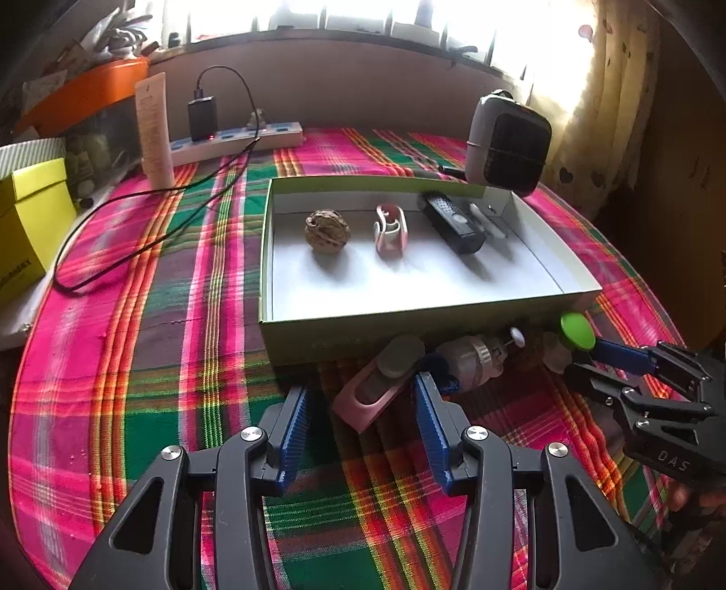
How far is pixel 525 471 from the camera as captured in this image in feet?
0.203

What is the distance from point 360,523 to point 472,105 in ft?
2.600

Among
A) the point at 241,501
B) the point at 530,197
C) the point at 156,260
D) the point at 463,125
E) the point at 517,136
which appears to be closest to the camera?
the point at 241,501

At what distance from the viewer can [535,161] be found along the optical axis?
0.278 metres

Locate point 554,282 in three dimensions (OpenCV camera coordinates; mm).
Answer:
(176, -24, 212)

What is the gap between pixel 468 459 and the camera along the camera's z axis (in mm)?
69

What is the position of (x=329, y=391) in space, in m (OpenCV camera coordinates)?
(-0.016, 0.041, 0.131)

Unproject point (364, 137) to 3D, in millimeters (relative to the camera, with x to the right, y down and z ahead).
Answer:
(2, -300, 426)

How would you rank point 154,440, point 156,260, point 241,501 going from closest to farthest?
point 241,501
point 154,440
point 156,260

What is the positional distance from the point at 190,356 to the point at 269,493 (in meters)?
0.100

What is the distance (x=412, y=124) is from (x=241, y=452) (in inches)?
27.00

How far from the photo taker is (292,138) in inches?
13.53

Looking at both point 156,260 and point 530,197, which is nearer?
point 156,260

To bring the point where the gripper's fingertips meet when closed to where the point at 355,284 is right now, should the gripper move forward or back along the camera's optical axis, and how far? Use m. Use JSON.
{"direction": "forward", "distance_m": 0.047}

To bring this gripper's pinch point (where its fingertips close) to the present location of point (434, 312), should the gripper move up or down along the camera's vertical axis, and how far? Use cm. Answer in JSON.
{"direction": "up", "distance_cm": 3.3}

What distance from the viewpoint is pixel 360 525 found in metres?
0.092

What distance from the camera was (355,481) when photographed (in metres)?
0.105

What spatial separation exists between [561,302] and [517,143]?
9.25 inches

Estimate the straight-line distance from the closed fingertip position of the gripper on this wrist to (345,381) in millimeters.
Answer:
10

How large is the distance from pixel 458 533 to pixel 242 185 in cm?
33.6

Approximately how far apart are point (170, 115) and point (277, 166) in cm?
36.6

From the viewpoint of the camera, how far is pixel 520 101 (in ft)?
1.705

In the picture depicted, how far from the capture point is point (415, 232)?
226 millimetres

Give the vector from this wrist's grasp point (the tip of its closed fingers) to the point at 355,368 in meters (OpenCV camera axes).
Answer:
(-0.003, -0.004, 0.010)

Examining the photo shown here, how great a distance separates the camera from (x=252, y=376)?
131 mm

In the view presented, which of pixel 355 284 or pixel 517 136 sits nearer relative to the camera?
pixel 355 284
